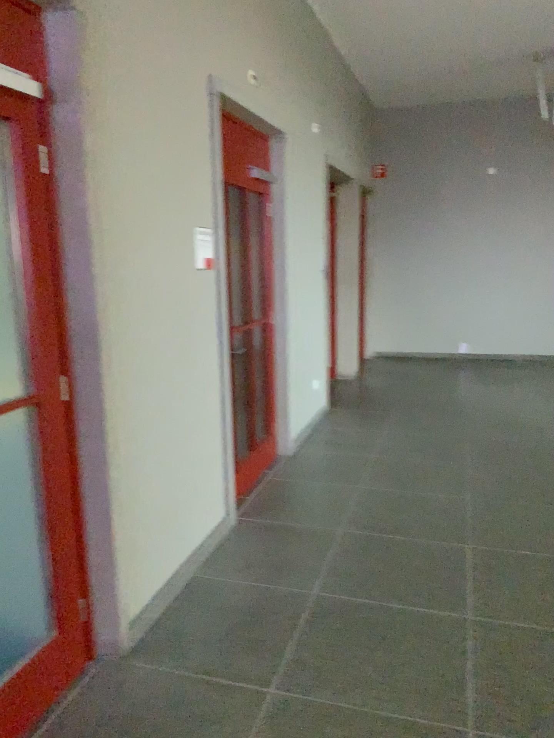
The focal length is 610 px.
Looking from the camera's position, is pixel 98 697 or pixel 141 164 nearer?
pixel 98 697

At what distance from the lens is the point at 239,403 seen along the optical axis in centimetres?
392

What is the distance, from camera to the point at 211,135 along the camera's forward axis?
10.3 feet

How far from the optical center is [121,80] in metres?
2.34

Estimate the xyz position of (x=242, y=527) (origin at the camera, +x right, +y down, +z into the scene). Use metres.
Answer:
(-0.19, 0.97, 3.55)

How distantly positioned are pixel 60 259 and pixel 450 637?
2.11 metres

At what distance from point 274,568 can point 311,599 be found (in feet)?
1.10

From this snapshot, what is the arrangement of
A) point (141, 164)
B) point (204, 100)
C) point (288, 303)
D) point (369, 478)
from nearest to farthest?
1. point (141, 164)
2. point (204, 100)
3. point (369, 478)
4. point (288, 303)

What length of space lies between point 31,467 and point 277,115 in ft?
10.1

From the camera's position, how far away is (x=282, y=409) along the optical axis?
4.73 m

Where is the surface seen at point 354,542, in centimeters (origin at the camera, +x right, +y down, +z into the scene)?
(43, 99, 335)

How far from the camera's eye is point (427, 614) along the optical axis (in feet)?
8.75

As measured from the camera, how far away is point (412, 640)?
2492 mm

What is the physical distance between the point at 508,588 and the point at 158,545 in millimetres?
1634

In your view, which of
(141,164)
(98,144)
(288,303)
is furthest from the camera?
(288,303)

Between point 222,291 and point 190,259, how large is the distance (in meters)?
0.36

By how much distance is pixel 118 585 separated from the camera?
2418mm

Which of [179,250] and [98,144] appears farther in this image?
[179,250]

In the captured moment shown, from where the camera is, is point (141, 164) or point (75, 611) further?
point (141, 164)

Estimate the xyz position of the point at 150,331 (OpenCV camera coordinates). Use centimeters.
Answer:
(-54, -13, 263)

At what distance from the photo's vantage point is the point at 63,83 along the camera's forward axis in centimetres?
201

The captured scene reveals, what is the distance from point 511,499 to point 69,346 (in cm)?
296

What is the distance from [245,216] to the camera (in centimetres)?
396
